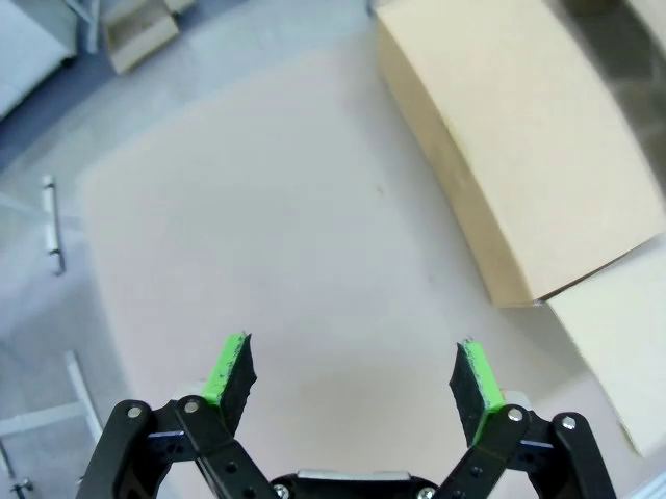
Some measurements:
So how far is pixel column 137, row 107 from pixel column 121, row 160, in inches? roughly 42.2 inches
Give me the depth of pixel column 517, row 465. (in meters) Roughly 0.094 meters.
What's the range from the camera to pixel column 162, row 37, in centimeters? I'd estimate 119.7 centimeters.
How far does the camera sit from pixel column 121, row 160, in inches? The camera is 15.1 inches from pixel column 121, row 160.
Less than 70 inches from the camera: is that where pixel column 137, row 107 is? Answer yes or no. Yes
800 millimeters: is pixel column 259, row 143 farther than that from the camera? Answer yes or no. No
